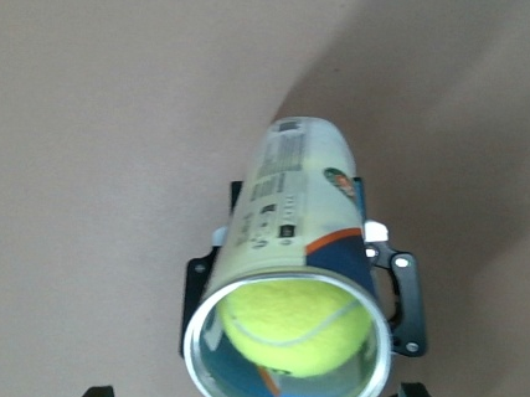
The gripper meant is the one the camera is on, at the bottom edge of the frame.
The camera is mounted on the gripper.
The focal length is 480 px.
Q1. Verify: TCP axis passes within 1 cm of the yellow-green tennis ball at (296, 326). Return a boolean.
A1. false

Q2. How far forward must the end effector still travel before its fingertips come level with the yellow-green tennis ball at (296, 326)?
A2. 1.2 cm

